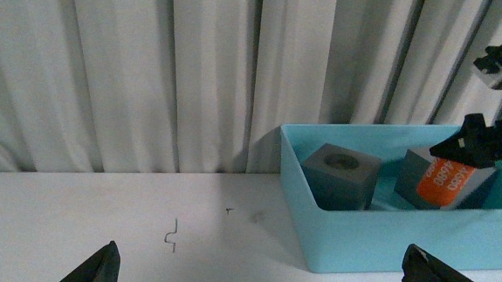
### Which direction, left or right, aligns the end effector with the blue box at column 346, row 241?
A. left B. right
B

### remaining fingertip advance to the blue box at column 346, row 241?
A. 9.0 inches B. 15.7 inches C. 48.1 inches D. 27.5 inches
A

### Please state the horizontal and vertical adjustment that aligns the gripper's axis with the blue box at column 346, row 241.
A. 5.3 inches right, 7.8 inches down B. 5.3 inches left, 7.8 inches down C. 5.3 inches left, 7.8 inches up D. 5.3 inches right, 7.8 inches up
A

